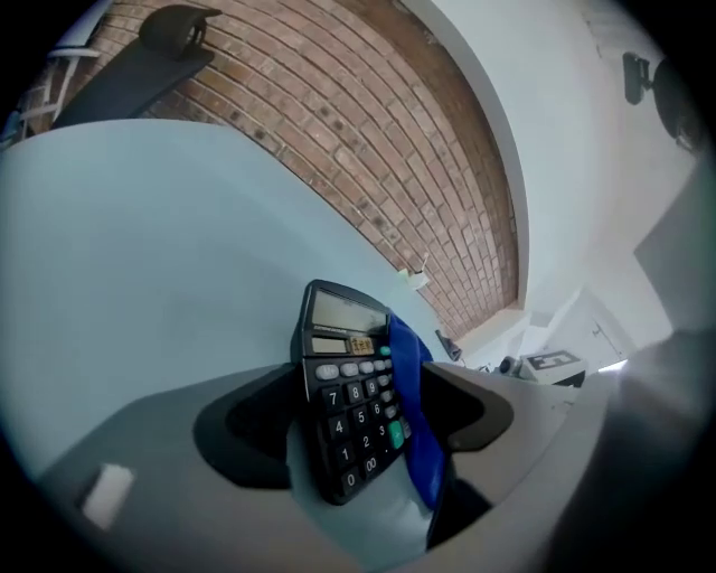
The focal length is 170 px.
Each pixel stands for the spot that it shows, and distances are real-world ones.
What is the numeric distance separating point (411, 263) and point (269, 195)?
692mm

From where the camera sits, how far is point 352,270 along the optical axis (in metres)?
0.345

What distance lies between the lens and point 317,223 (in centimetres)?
35.9

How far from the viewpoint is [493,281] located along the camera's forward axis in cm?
102.5

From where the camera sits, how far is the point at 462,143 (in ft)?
1.541

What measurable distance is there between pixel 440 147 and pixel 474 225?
42.2cm

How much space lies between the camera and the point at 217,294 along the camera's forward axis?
102mm

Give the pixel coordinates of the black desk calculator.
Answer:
[341,391]

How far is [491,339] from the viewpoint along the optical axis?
1306 mm

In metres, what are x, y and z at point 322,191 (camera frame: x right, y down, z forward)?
(-0.119, -0.324, 0.540)

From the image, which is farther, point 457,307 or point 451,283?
point 457,307

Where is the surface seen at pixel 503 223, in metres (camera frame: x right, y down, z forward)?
(0.804, -0.336, 0.723)

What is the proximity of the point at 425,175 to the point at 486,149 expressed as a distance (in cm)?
31.3

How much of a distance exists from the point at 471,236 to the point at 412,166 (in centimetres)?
49.0

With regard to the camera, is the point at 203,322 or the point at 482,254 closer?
the point at 203,322

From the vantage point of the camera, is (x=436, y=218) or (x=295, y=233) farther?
(x=436, y=218)

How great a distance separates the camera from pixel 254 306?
0.123 m

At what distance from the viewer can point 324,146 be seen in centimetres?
44.4
